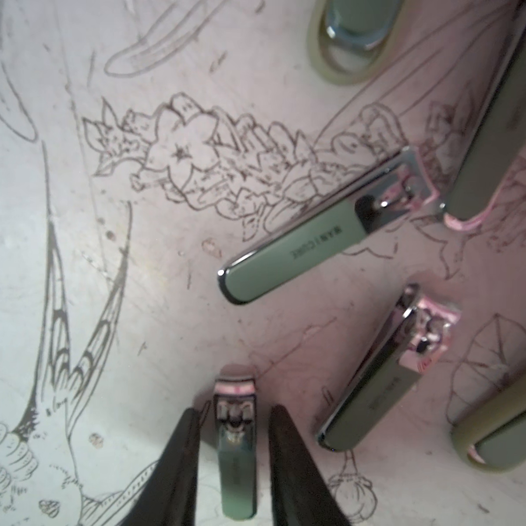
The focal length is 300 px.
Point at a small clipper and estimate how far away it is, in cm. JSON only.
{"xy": [414, 336], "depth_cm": 7.4}
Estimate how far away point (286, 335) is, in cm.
8.9
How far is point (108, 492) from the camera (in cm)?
10.7
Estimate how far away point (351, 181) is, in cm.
7.4
